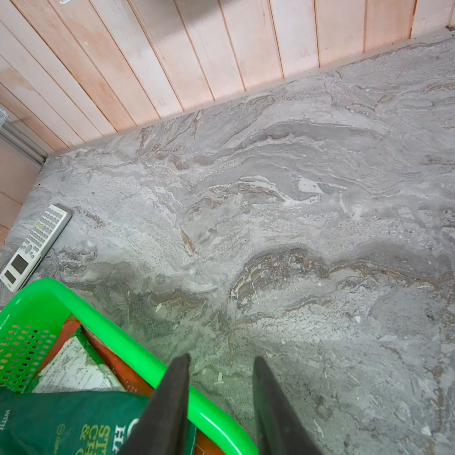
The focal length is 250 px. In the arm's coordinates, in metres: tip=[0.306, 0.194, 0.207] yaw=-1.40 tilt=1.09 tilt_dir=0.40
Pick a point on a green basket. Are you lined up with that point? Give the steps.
Green basket: pixel (3, 362)
Where the gripper would land if lowered vertically: (304, 389)
Error right in the image ≈ -0.352 m
Error up in the image ≈ 0.027 m
Image right, in the arm's axes = (cos(yaw), sin(yaw)) = (cos(-1.40), sin(-1.40)) = (0.170, -0.985)
Image up, in the arm's axes = (-sin(yaw), cos(yaw)) = (0.985, 0.170)
Move = error right × image right + error up × image up = -0.352 × (0.170, -0.985) + 0.027 × (0.985, 0.170) = (-0.033, 0.351) m
New position = tip + move = (0.306, 0.194) + (-0.033, 0.351) = (0.273, 0.545) m
Distance to move = √((-0.033)² + 0.351²) = 0.353 m
Lined up (within 0.02 m)? 0.353 ≥ 0.02, so no
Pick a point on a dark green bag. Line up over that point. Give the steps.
Dark green bag: pixel (71, 422)
Where the gripper would land if lowered vertically: (304, 389)
Error right in the image ≈ -0.212 m
Error up in the image ≈ -0.025 m
Image right, in the arm's axes = (cos(yaw), sin(yaw)) = (cos(-1.40), sin(-1.40)) = (0.170, -0.985)
Image up, in the arm's axes = (-sin(yaw), cos(yaw)) = (0.985, 0.170)
Move = error right × image right + error up × image up = -0.212 × (0.170, -0.985) + (-0.025) × (0.985, 0.170) = (-0.061, 0.205) m
New position = tip + move = (0.306, 0.194) + (-0.061, 0.205) = (0.245, 0.399) m
Distance to move = √((-0.061)² + 0.205²) = 0.214 m
Lined up already (within 0.02 m)? 0.214 ≥ 0.02, so no
